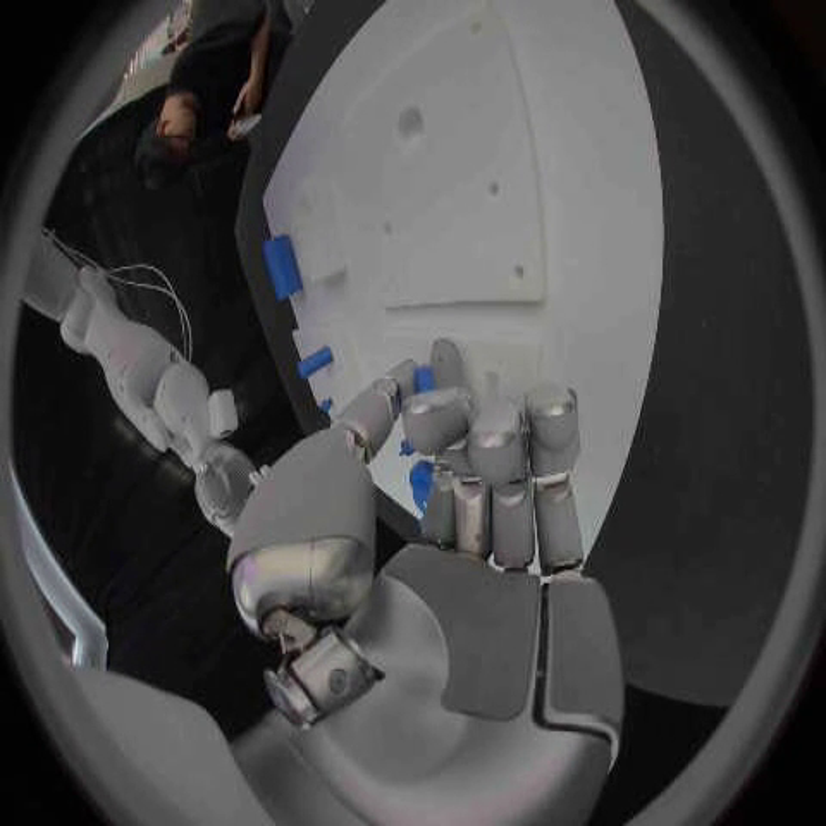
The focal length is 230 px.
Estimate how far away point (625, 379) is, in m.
0.081
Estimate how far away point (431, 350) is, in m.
0.145
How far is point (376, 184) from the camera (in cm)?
12.0
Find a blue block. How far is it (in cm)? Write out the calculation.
Pixel: (279, 257)
Endpoints: (274, 237), (290, 295)
Size in the image = √((290 − 274)² + (295 − 237)²) = 60 px
Physical size ≈ 6.0 cm
Distance = focal length × physical size / size in the image = 230 × 6.0 / 60 = 23.0 cm
